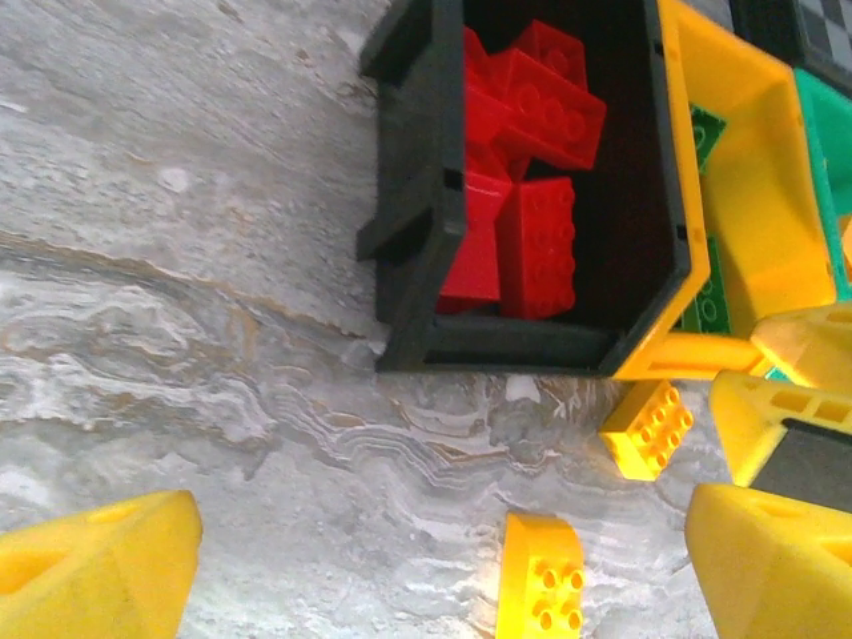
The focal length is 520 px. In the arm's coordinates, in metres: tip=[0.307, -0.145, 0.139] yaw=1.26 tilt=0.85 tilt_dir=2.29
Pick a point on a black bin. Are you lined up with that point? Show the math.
Black bin: at (413, 226)
Spot straight below the gripper: (275, 483)
Error right in the image ≈ 0.027 m
Error up in the image ≈ 0.087 m
Image right, in the arm's axes = (cos(yaw), sin(yaw)) = (cos(1.26), sin(1.26)) = (0.306, 0.952)
Image up, in the arm's axes = (-sin(yaw), cos(yaw)) = (-0.952, 0.306)
Move = error right × image right + error up × image up = 0.027 × (0.306, 0.952) + 0.087 × (-0.952, 0.306) = (-0.075, 0.052) m
New position = tip + move = (0.307, -0.145) + (-0.075, 0.052) = (0.232, -0.093) m
Distance to move = √((-0.075)² + 0.052²) = 0.091 m
Lined up (within 0.02 m)? 0.091 ≥ 0.02, so no
